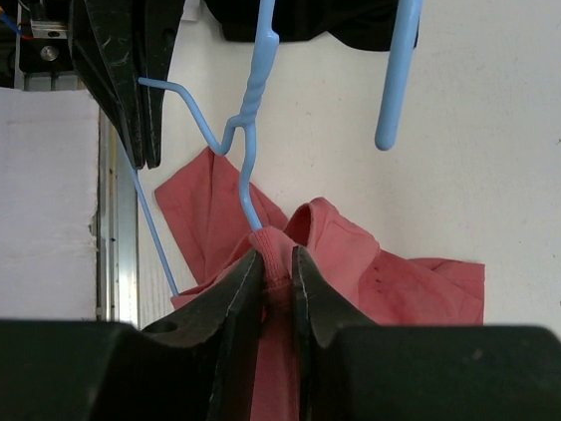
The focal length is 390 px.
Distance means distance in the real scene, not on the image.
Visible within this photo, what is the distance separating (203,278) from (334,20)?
0.348 metres

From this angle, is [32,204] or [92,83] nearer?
[92,83]

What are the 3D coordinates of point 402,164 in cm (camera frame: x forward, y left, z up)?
(47.1, -14.8, 5.7)

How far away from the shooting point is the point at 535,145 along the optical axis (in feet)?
1.599

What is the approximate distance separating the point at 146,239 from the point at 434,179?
0.345 meters

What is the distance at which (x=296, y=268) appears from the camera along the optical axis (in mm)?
120

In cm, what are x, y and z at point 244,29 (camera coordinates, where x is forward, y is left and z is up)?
(47.9, 4.4, 22.2)

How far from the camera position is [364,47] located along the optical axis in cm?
50.0

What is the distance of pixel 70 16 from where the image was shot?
211 millimetres

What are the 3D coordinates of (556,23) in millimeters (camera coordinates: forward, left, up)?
(531, -389, 264)

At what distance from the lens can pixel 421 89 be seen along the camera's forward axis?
1.627ft

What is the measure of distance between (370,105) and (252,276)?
421 mm

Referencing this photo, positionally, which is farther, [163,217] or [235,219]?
[163,217]

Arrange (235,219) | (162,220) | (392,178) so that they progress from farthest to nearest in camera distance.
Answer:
1. (392,178)
2. (162,220)
3. (235,219)

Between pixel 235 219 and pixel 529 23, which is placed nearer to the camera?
pixel 235 219

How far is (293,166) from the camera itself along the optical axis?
0.463 m

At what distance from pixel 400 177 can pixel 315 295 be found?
1.317 ft

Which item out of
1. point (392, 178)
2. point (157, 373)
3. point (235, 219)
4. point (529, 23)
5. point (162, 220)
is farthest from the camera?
point (529, 23)

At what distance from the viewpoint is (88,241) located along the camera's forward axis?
0.428 metres

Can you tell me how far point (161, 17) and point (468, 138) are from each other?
0.411 m

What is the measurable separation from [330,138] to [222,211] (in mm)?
162

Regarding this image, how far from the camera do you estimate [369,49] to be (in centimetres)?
50.1

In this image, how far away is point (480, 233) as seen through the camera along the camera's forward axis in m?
0.457
